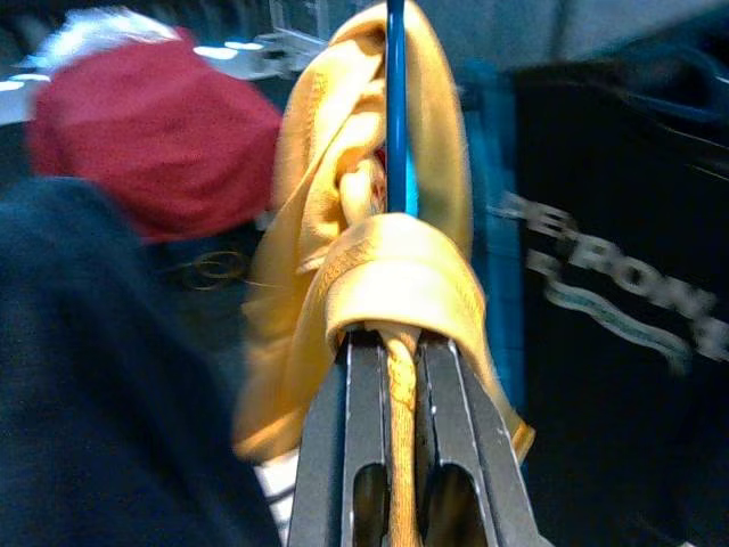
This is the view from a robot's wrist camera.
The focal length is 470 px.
> The spot at pixel (538, 227) is it farther from camera than the spot at pixel (302, 186)?
yes
> Range to the spot at pixel (688, 304) in millimeters?
335
> Find the depth of the spot at pixel (699, 385). [millimeters]
353
> Any idea how far the spot at pixel (426, 284) is from the spot at pixel (467, 361) in millimeters?
17
> How far from the spot at pixel (699, 385) is the spot at pixel (688, 304) in millimeters?
69
